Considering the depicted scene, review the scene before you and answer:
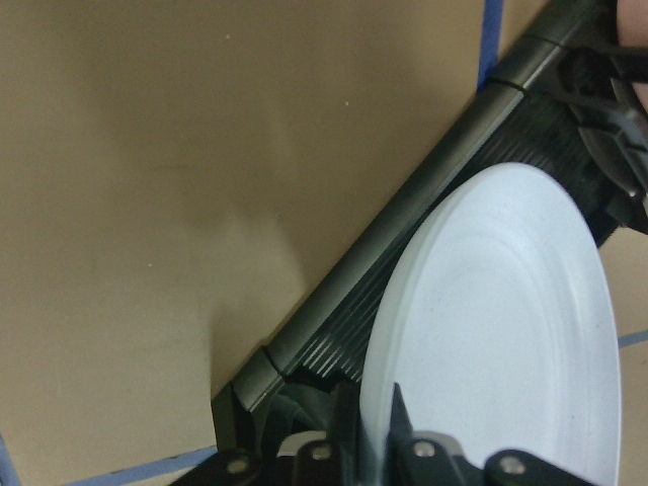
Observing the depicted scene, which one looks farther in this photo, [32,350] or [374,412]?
[32,350]

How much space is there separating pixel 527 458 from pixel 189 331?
0.158m

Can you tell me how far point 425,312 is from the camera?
0.180 m

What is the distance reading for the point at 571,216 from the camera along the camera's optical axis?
0.214 metres

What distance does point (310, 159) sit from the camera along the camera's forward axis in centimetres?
20.8

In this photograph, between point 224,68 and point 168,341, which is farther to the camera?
point 168,341

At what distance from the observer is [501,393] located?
216mm

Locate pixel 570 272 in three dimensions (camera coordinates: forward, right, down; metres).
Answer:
(0.230, 0.116, 0.015)

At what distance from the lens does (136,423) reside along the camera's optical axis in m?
0.228

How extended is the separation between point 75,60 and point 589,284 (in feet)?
0.795

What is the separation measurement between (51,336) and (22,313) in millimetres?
15

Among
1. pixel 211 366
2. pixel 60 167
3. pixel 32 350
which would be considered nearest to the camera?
pixel 60 167

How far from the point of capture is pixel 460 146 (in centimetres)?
21.2

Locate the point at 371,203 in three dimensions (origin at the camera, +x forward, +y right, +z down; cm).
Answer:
(22.7, 1.9, -1.9)

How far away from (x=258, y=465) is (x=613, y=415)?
21.2 cm

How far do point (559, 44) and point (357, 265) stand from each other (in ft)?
0.424

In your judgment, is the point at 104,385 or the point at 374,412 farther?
the point at 104,385

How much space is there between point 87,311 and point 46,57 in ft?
0.330

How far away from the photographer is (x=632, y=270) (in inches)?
12.34

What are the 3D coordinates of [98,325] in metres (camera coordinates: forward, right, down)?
(0.204, -0.101, 0.036)

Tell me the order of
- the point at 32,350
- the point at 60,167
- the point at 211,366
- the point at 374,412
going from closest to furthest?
1. the point at 374,412
2. the point at 60,167
3. the point at 32,350
4. the point at 211,366

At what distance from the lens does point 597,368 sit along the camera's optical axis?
242mm

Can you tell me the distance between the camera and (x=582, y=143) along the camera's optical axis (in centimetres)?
22.5
